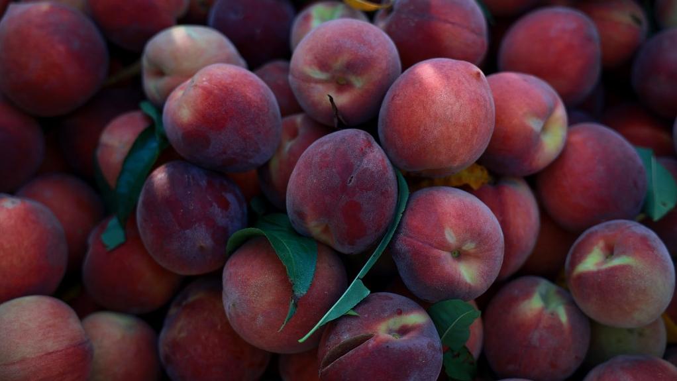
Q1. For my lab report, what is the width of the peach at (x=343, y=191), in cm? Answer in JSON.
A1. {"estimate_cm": 7.4}

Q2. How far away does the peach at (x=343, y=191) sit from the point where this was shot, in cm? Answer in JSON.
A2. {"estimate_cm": 43.5}

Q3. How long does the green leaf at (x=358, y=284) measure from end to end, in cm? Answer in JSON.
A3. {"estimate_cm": 11.1}

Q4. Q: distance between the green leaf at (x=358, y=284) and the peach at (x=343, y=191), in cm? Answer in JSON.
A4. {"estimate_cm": 5.8}

